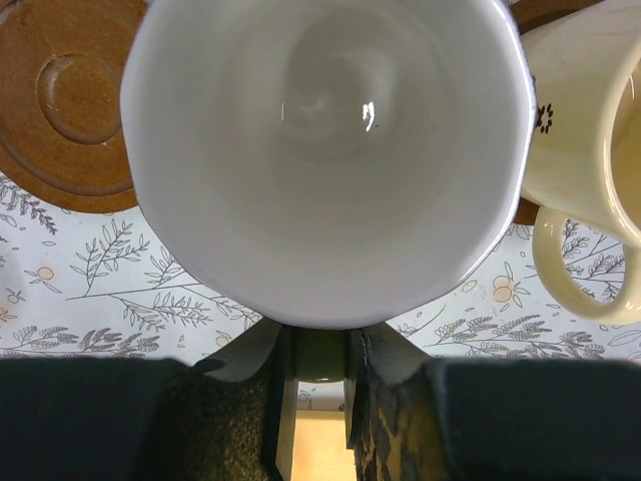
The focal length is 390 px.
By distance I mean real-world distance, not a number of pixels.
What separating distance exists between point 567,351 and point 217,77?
260 millimetres

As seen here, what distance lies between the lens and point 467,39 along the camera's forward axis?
0.240 feet

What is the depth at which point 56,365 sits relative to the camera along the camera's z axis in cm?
3.4

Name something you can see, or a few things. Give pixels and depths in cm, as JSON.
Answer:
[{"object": "white cup", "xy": [326, 150], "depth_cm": 10.2}, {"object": "cream cup", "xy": [591, 140], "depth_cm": 10.4}, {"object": "wooden coaster", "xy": [60, 110], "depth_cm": 18.8}]

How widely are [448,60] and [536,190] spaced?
95mm

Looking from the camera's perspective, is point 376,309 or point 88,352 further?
point 88,352

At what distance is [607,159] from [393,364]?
81 millimetres

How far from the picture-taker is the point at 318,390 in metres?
0.251

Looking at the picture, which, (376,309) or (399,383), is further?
(376,309)

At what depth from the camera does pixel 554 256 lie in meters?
0.181

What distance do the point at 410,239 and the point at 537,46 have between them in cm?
10.8

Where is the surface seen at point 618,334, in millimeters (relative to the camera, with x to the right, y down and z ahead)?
(183, 55, 241)

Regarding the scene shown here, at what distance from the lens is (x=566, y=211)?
14.3 cm

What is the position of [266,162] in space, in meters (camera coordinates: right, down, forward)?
(-0.014, -0.020, 0.096)

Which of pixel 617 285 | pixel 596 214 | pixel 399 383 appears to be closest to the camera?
pixel 399 383

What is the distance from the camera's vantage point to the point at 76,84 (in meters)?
0.184

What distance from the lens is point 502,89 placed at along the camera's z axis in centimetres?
7.6

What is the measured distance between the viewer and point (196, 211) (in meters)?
0.083
